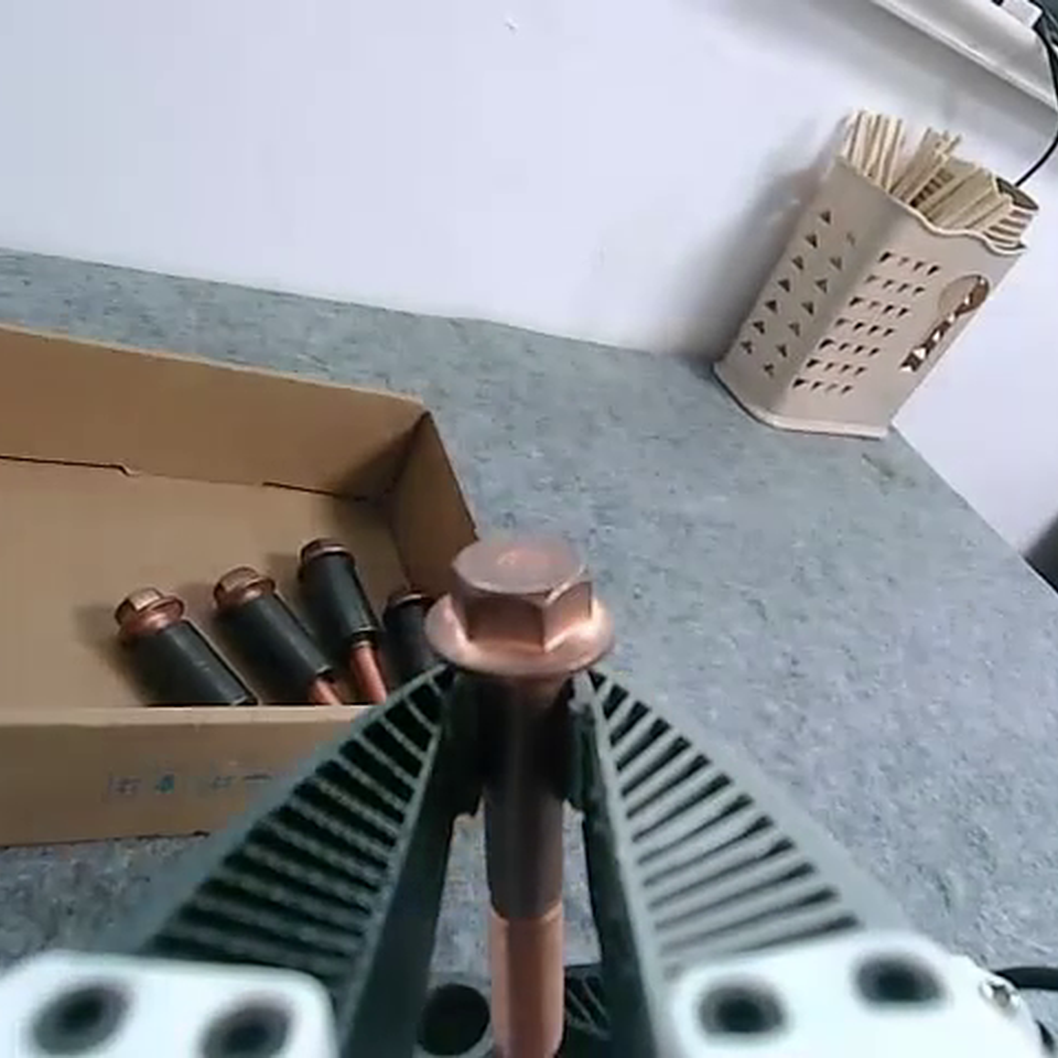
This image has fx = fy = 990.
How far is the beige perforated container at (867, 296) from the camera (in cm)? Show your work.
Real size ≈ 15.2 cm
Edges: (801, 429), (921, 216)
Size in the image = √((921 − 801)² + (429 − 216)²) = 244 px
Distance from the camera = focal length × real size ÷ size in the image = 990 × 15.2 ÷ 244 = 61.7 cm
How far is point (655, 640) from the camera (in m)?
0.425
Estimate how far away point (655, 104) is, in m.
0.528
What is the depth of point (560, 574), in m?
0.119
